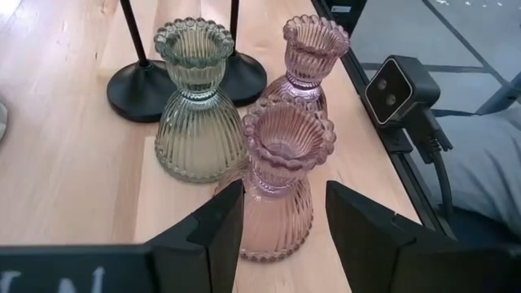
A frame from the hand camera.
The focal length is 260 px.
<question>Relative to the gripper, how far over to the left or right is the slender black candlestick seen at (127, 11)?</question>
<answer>98mm to the left</answer>
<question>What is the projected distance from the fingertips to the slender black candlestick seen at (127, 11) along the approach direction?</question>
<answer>91mm</answer>
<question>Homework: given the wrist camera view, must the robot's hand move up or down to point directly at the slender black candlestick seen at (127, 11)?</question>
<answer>Up</answer>
